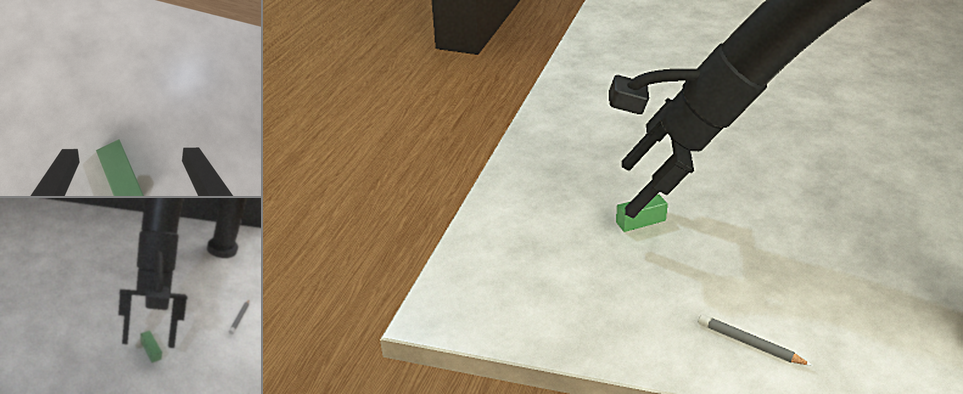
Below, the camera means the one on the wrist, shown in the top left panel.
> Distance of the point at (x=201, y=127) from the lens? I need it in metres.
About 0.171 m.
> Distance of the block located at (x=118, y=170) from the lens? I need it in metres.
About 0.127 m.
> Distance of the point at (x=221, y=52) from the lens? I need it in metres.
About 0.199 m.
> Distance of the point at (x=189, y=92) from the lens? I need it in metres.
About 0.181 m.
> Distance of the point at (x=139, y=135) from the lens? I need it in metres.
About 0.163 m.
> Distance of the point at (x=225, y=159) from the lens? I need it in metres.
About 0.163 m.
